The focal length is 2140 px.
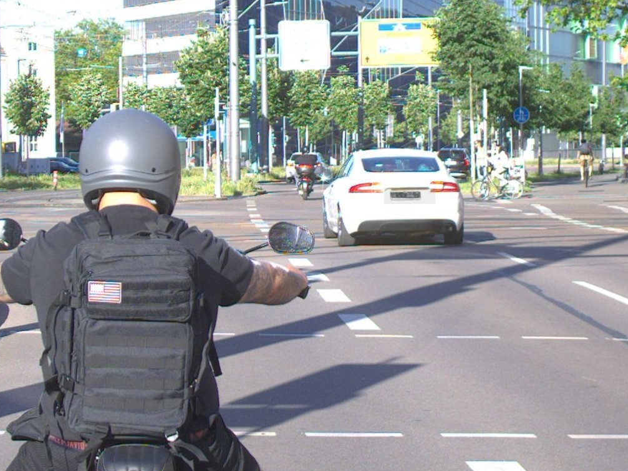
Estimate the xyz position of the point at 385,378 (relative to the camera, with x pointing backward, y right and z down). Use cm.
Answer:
(-1412, 47, 93)

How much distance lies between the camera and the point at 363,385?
1382 cm

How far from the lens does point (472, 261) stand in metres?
27.7

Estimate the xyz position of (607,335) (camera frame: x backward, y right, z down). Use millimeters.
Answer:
(-17759, 2407, 820)

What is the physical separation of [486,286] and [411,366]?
8.00 metres

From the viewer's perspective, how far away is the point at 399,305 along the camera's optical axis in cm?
2032

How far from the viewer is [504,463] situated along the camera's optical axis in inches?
411

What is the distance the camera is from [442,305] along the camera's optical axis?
20.4 m

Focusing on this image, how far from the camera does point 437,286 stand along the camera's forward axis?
22623mm

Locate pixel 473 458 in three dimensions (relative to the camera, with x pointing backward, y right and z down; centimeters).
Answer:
(-1067, 79, 109)

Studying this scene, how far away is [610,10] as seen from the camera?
231ft

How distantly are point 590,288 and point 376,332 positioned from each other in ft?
18.8

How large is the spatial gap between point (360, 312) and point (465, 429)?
26.0 feet

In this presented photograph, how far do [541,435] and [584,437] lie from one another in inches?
9.3

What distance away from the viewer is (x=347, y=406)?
1265 cm

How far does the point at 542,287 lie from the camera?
22945 mm
